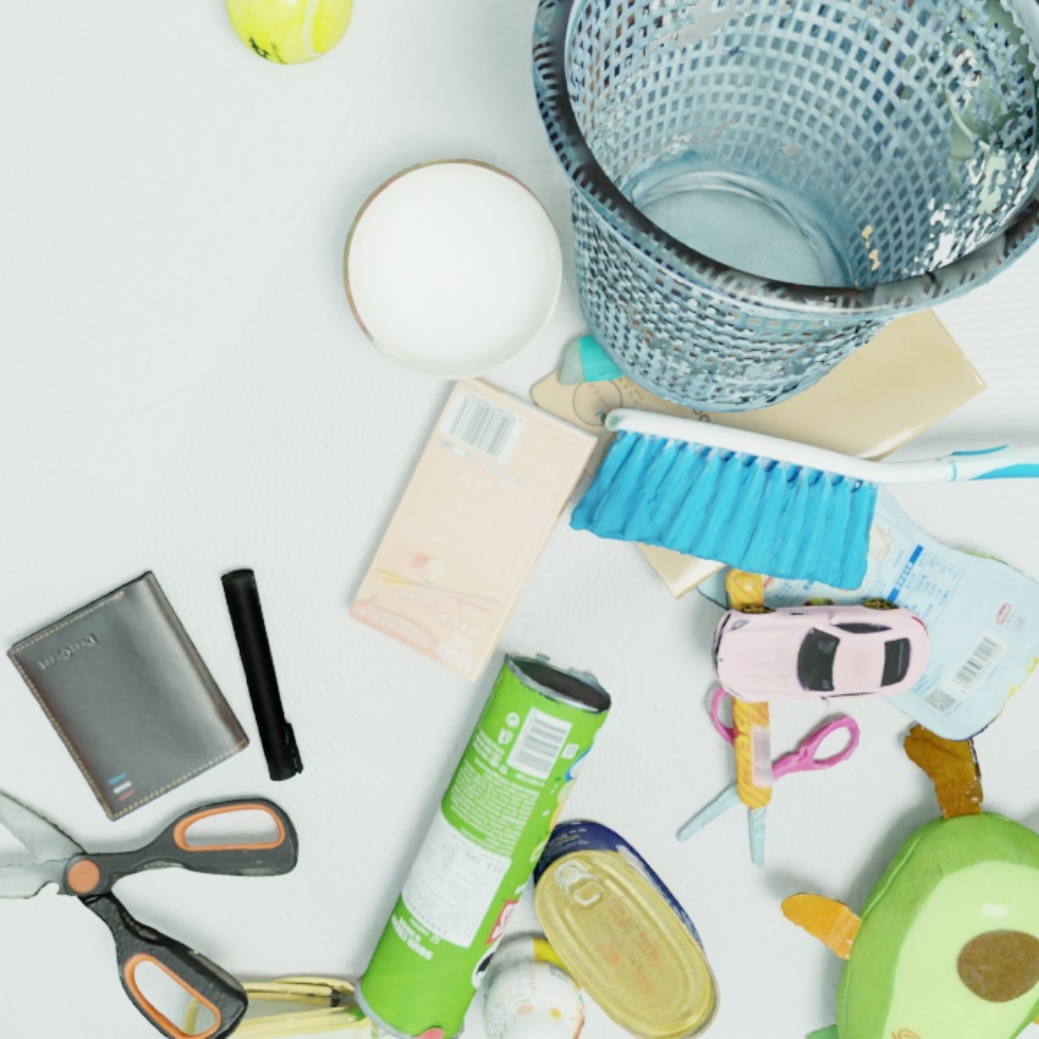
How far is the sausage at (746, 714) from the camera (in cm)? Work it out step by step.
Edge pixels: (743, 571), (754, 808)
Real span across the view ≈ 13.8 cm
Span in pixels = √((754 − 743)² + (808 − 571)²) = 237 px
Focal length ≈ 1320 px
Depth = focal length × real span / span in pixels = 1320 × 13.8 / 237 = 76.9 cm
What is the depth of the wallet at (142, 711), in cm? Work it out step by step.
Edge pixels: (76, 608), (179, 786)
Real span across the view ≈ 12.1 cm
Span in pixels = √((179 − 76)² + (786 − 608)²) = 206 px
Depth = focal length × real span / span in pixels = 1320 × 12.1 / 206 = 77.5 cm
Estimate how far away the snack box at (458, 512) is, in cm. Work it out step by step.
Edge pixels: (531, 404), (408, 648)
Real span across the view ≈ 15.5 cm
Span in pixels = √((531 − 408)² + (648 − 404)²) = 273 px
Depth = focal length × real span / span in pixels = 1320 × 15.5 / 273 = 74.9 cm
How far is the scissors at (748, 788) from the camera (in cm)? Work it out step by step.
Edge pixels: (719, 687), (685, 841)
Real span across the view ≈ 9.7 cm
Span in pixels = √((719 − 685)² + (841 − 687)²) = 158 px
Depth = focal length × real span / span in pixels = 1320 × 9.7 / 158 = 81.0 cm
